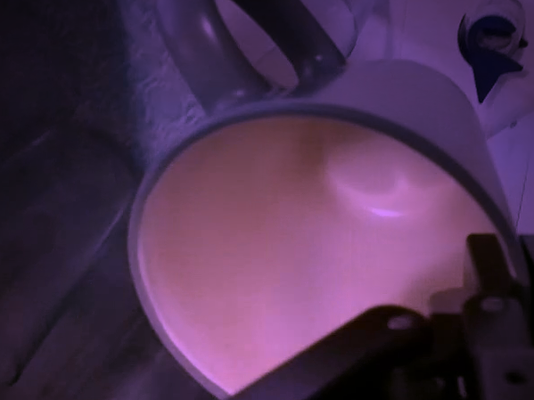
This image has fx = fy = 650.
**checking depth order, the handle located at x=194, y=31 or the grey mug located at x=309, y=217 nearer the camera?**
the handle

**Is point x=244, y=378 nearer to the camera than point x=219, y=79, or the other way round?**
point x=219, y=79

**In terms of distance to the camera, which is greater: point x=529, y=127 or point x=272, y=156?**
point x=529, y=127

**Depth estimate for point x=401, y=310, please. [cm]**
12.0 centimetres

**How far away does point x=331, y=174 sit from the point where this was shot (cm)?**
23.0 centimetres

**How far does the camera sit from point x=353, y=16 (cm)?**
57.6 centimetres

